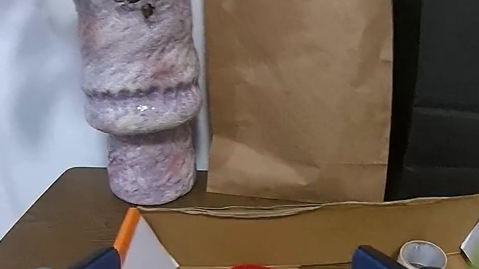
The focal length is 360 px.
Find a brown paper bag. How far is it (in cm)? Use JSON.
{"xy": [300, 48], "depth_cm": 36.2}
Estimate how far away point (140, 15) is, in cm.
31.0
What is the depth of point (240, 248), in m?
0.299
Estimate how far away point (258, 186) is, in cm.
41.2
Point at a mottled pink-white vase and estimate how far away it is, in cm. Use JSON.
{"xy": [140, 59], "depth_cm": 32.5}
